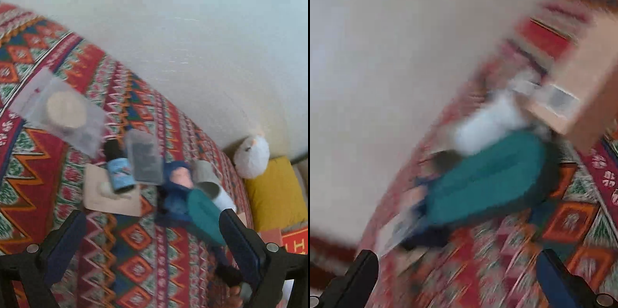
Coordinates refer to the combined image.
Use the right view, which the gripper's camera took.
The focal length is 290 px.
Prompt: At what distance from the camera does the point at (606,208) appear in meters?
Response: About 0.119 metres

Prompt: Let me know the depth of the point at (389,227). In meters, please.
Response: About 0.402 metres

Prompt: Which object, the point at (390,160) or the point at (613,131), has more distance to the camera?
Response: The point at (390,160)

Prompt: Under 1 metre from the camera, the point at (398,142)?
Response: Yep

Prompt: between the point at (491,79) and the point at (452,109) which is further from camera
Response: The point at (452,109)

